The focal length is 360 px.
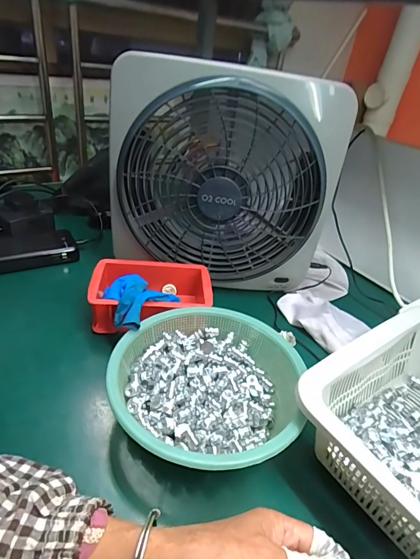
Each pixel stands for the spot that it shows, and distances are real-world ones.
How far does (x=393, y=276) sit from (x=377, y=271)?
129 mm

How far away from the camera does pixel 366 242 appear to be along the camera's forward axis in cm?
69.4

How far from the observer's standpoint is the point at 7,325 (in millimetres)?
449

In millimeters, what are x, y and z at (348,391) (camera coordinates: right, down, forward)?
(138, 112, 358)

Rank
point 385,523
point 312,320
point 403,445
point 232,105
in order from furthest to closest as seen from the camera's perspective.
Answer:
point 312,320 > point 232,105 > point 403,445 > point 385,523

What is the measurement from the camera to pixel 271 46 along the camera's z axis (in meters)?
1.868

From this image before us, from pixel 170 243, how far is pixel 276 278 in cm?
17.0

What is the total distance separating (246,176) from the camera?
18.02 inches

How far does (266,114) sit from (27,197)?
0.426 meters

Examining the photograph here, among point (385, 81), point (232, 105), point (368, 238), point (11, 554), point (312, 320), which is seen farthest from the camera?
point (385, 81)

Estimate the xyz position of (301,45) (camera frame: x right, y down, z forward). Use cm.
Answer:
(50.9, -131.0, 200.4)

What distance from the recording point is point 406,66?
79.07 inches

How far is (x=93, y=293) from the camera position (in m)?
0.429

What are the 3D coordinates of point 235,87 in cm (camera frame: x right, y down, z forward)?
(3.0, -22.5, 42.1)

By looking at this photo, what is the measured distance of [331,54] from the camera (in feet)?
7.502

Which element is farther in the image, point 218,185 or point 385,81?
point 385,81

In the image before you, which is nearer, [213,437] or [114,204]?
[213,437]

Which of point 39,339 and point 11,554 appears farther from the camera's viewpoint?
point 39,339

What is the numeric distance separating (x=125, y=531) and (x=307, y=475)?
0.626 ft

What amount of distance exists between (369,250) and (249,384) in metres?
0.440

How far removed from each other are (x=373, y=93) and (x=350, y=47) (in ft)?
1.482

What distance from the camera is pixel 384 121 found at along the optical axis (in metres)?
2.208

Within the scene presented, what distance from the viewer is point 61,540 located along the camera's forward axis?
214mm
